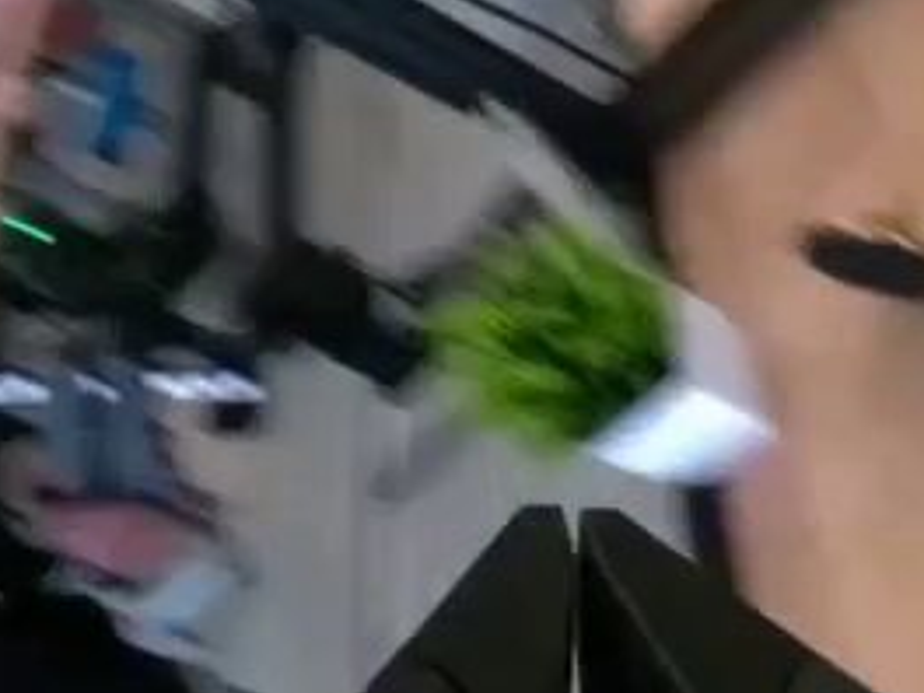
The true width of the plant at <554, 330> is 94 millimeters.
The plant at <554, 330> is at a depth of 483 millimeters.
